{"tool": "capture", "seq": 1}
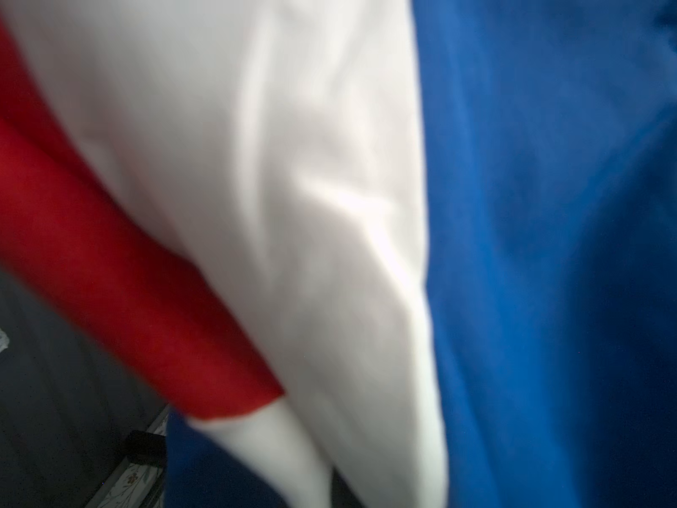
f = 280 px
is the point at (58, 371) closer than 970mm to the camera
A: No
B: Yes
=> B
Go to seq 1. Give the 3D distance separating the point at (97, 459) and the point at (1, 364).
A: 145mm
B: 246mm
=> B
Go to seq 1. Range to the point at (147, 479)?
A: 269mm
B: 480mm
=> B
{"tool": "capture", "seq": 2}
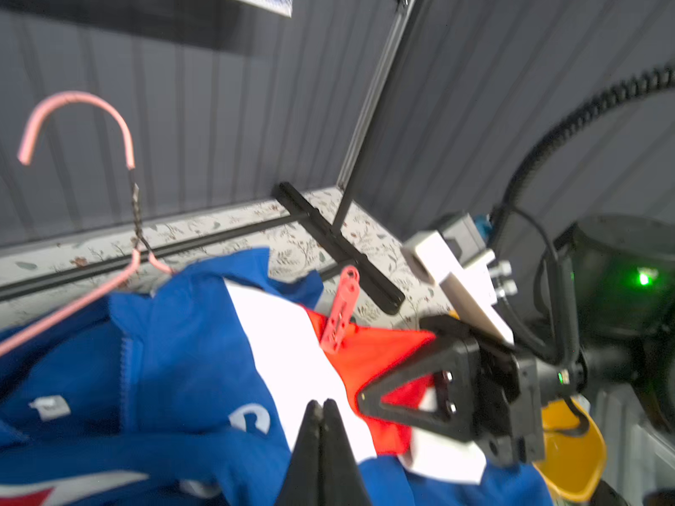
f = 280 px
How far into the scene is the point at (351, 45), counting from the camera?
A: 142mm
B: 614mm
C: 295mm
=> B
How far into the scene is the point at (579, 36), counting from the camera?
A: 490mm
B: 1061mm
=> A
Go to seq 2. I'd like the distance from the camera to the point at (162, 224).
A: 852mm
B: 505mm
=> B
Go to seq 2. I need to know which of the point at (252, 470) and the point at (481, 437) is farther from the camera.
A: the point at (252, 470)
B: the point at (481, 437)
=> B
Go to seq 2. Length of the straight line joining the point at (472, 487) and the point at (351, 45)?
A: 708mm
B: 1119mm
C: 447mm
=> A
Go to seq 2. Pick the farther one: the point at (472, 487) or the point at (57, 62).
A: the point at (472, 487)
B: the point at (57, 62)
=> B
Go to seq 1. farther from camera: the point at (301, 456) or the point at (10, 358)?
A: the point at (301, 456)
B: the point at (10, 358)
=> B
